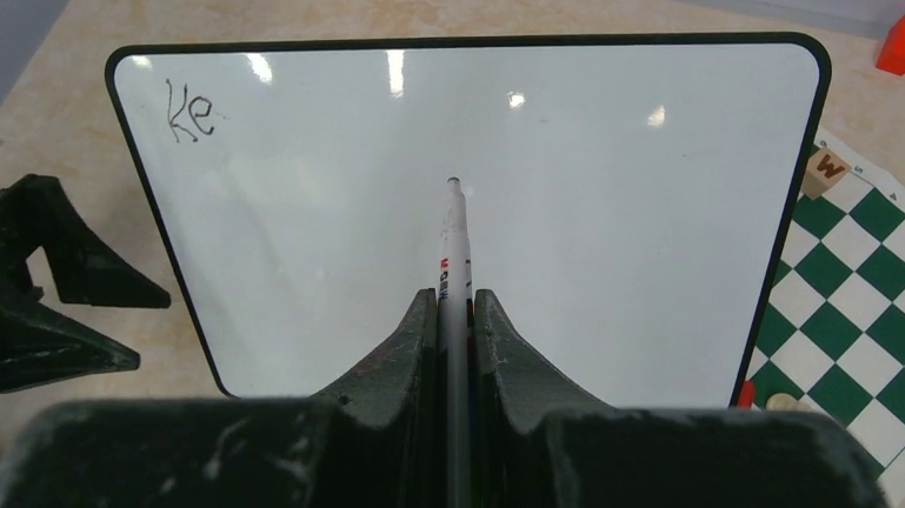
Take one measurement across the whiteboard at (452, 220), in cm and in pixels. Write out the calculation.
True span ≈ 41.7 cm
Opposite edges: (157, 220), (787, 220)
Span in the image = 787 - 157 = 630 px
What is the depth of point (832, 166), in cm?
44.5
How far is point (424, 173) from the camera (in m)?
0.317
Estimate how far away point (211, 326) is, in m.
0.402
